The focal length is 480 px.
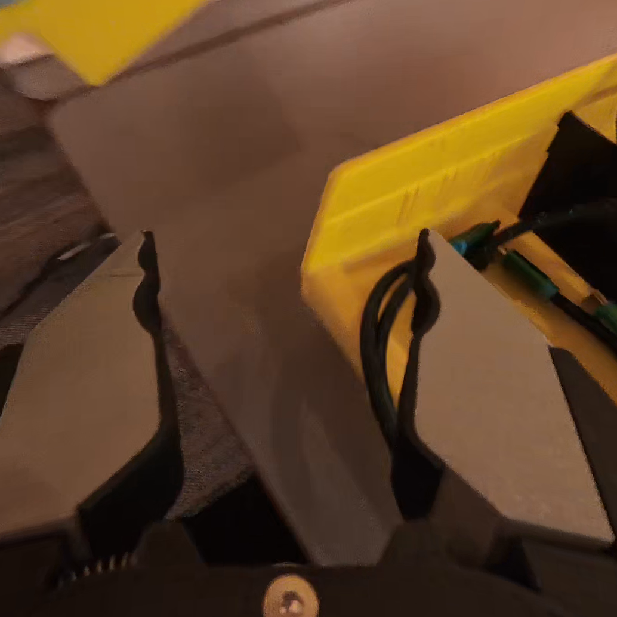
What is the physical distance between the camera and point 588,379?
0.09 meters

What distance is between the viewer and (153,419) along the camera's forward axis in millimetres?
75

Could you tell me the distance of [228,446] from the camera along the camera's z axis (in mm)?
986

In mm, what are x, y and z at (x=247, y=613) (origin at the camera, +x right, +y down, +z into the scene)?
(-6, 31, 51)

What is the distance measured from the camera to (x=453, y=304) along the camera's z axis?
0.336 ft

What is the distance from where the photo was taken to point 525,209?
0.29 meters

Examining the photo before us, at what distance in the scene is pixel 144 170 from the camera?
0.32 meters

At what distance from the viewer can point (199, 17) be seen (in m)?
0.41

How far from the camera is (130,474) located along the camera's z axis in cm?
6.8

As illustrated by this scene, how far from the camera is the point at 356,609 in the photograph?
2.05 inches
